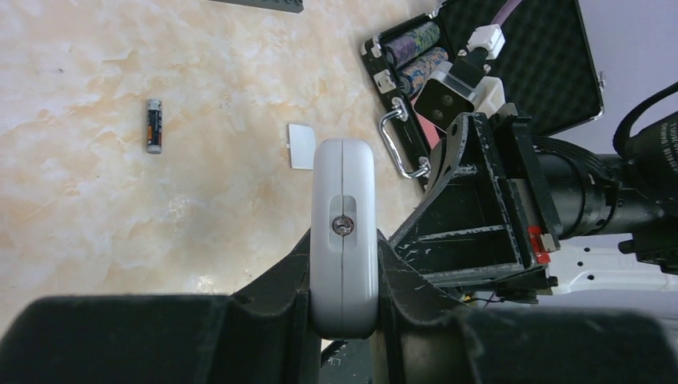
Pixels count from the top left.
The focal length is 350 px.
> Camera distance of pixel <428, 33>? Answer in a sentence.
Pixel <428, 33> sits 0.56 m from the camera.
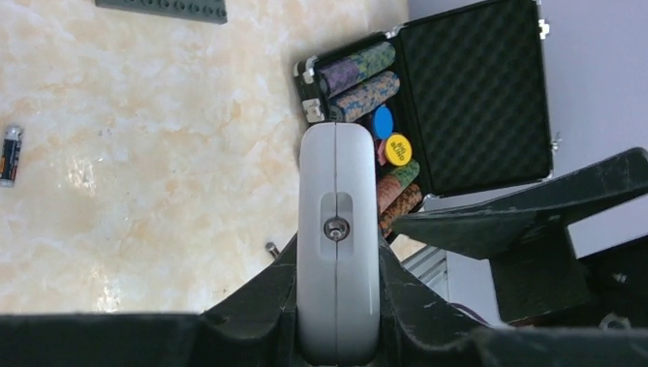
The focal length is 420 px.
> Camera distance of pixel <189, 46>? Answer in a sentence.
Pixel <189, 46> sits 0.41 m from the camera.
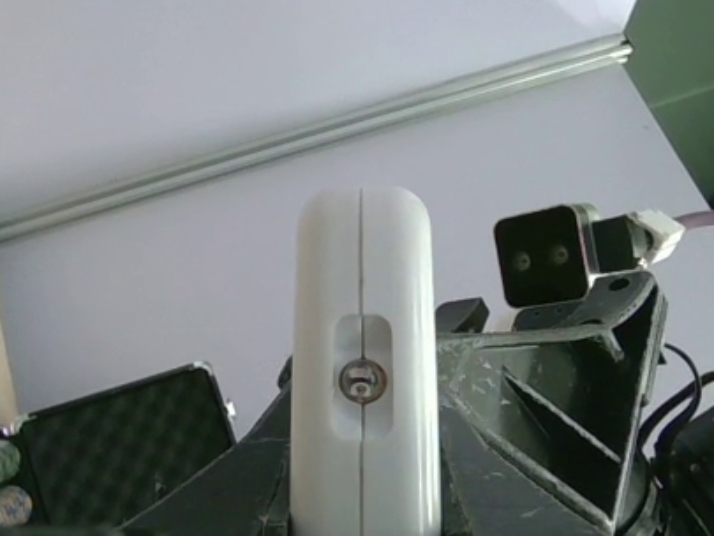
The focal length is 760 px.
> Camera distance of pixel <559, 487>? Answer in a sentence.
Pixel <559, 487> sits 0.22 m from the camera.
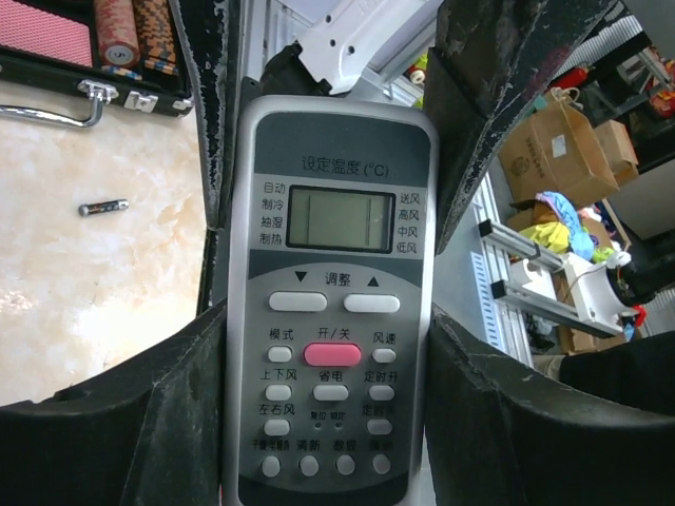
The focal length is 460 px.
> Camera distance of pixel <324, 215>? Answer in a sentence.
Pixel <324, 215> sits 0.11 m from the camera.
